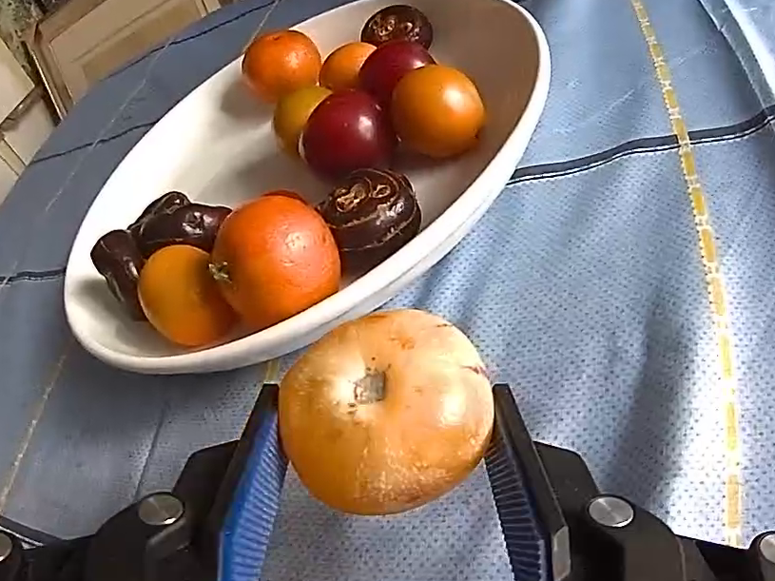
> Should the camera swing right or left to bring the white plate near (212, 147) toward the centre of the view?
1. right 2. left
2
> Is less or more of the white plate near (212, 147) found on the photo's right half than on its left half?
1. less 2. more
1
